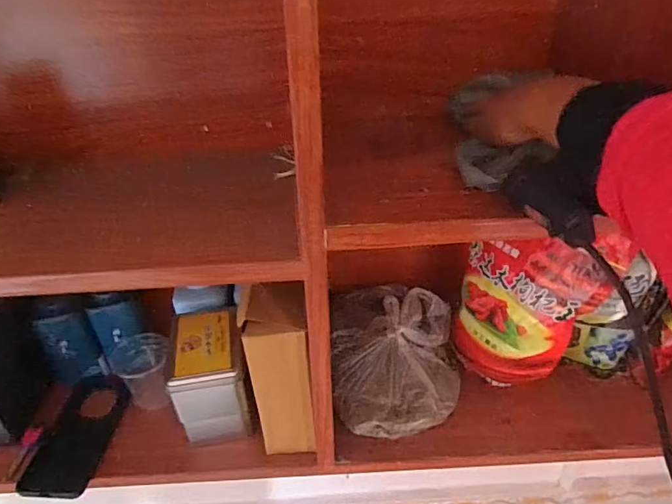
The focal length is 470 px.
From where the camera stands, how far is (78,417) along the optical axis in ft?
2.015

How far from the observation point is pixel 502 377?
599 mm

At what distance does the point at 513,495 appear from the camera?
44.23 inches

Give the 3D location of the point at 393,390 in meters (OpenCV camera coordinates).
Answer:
(0.068, 0.164, 0.553)

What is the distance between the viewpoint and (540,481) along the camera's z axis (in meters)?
1.138

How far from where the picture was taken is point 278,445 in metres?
0.522

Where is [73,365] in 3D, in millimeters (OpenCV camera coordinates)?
(-346, 150, 606)

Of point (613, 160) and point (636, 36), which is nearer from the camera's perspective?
point (613, 160)

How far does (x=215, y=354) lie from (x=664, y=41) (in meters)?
0.475

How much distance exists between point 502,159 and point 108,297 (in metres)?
0.495

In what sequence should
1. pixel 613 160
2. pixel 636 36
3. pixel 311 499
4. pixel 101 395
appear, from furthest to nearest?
pixel 311 499, pixel 101 395, pixel 636 36, pixel 613 160

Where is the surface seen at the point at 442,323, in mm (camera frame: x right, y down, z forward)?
(139, 94, 614)

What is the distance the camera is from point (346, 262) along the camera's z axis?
2.101 ft

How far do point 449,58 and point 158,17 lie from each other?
30.3cm

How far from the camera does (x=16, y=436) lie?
1.861 ft

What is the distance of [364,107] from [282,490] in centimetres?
87.7

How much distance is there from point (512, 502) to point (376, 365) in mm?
816

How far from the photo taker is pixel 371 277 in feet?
2.135

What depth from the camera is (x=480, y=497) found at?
1125 mm

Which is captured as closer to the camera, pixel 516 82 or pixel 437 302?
pixel 516 82

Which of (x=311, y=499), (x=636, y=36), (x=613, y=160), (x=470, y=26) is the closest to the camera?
(x=613, y=160)

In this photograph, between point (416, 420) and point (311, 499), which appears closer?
point (416, 420)

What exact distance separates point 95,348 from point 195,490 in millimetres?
583
